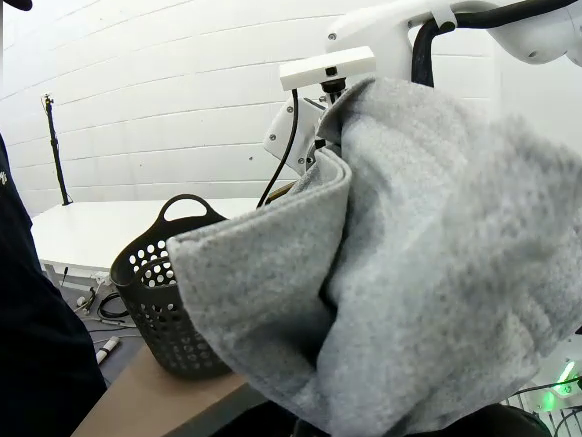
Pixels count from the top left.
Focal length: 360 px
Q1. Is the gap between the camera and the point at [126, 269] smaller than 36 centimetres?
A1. no

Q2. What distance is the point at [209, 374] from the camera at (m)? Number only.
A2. 0.540

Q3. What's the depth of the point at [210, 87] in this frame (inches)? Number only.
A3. 66.6

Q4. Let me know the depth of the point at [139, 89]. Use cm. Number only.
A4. 176.9

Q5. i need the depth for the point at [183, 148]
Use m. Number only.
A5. 1.819

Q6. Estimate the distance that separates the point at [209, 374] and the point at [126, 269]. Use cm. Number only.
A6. 22.3

